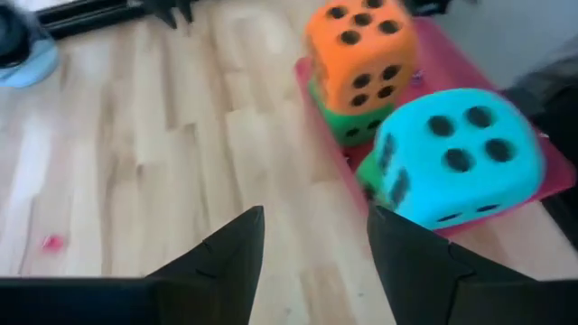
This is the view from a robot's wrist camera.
Input: Which sideways direction, left or right, would bring the gripper nearer to the teal die at pixel [458, 152] as the camera sees it?
A: right
B: left
Output: A
Input: Would a stick that only spans the distance from the camera to the teal die at pixel [458, 152] be long enough to touch the green die at pixel [354, 127] from the camera?
A: yes
B: no
Output: B
Input: If this picture were rotated 180 degrees, would the teal die at pixel [458, 152] end up to the right or left of the orange die at pixel [362, 39]?
A: right
B: left
Output: B
